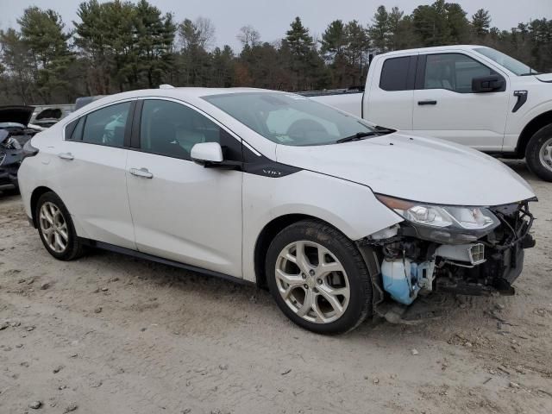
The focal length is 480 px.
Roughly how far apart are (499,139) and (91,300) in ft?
18.8

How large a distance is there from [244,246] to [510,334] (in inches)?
69.1

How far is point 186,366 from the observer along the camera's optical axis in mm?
2842

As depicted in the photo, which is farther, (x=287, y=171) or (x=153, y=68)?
(x=153, y=68)

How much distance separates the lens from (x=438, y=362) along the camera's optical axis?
2.74 meters

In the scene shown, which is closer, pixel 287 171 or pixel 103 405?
pixel 103 405

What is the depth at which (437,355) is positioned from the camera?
9.20 ft

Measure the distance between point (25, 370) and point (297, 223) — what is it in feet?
6.06

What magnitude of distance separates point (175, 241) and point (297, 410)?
165 centimetres

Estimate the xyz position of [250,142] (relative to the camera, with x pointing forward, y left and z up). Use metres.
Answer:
(3.19, 0.17, 0.42)

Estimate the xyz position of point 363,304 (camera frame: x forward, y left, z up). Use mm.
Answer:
(2793, -506, -566)

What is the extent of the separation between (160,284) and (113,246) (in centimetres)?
55

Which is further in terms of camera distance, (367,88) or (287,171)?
(367,88)

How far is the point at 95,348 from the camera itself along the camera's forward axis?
122 inches

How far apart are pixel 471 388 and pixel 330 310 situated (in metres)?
0.91

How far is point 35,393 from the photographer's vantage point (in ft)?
8.71

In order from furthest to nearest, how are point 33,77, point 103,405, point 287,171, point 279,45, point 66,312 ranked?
point 279,45
point 33,77
point 66,312
point 287,171
point 103,405

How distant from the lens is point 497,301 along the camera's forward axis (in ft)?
11.1

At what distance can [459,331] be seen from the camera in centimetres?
304

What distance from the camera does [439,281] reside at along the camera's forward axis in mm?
2812

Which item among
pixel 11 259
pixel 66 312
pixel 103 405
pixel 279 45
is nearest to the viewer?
pixel 103 405

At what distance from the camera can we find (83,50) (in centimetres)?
5512

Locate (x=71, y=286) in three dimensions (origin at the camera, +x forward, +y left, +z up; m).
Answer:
(4.11, 1.74, -0.68)
